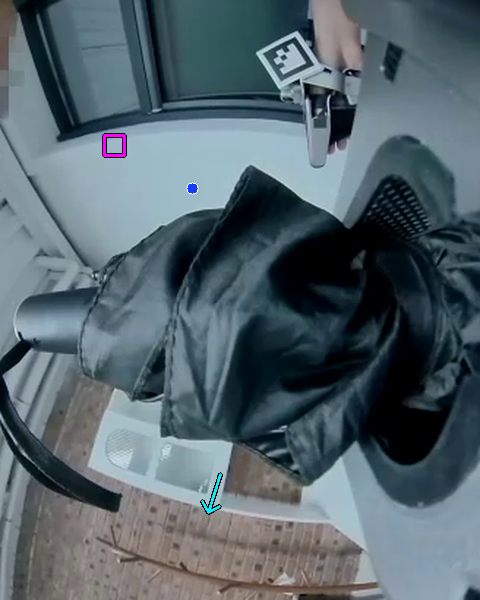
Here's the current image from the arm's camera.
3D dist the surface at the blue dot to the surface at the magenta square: 44.3 centimeters
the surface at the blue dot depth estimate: 105.3 centimeters
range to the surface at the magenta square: 87.1 centimeters
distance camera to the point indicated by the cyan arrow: 89.9 centimeters
